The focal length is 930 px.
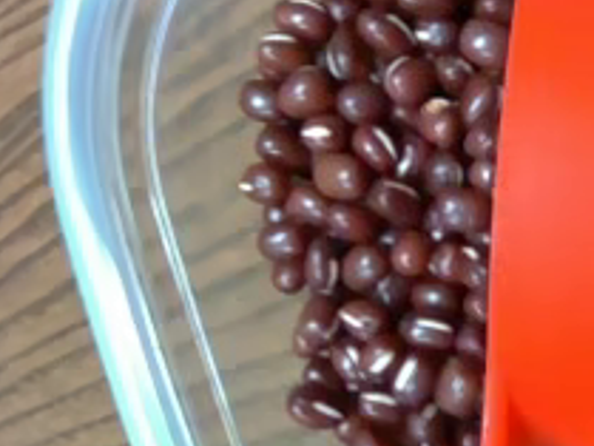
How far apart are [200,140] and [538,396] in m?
0.143

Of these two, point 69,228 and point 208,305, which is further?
point 208,305

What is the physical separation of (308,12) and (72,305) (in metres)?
0.136

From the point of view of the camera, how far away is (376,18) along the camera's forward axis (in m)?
0.131

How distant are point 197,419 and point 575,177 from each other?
0.065 meters

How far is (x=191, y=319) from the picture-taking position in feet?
0.729

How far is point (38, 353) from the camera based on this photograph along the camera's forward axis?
259 millimetres

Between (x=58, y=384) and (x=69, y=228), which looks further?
(x=58, y=384)

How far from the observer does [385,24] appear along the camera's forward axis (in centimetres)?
13.1

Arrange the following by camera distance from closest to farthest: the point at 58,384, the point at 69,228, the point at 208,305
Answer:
the point at 69,228 → the point at 208,305 → the point at 58,384

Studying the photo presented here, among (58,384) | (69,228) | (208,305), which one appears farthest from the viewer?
(58,384)

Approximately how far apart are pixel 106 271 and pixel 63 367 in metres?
0.136

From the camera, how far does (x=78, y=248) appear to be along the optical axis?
126 millimetres

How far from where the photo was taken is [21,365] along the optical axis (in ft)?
0.867

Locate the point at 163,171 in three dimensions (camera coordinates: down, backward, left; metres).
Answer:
(-0.011, -0.223, 0.029)

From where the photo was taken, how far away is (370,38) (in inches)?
5.20

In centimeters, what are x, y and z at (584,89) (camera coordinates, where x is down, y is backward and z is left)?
(-1.2, -8.2, -2.6)

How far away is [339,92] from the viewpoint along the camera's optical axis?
0.445ft

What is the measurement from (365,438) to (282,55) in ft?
0.182

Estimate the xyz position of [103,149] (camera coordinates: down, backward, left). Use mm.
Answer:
(-9, -126, 23)

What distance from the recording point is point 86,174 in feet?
0.412

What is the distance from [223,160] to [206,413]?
59mm
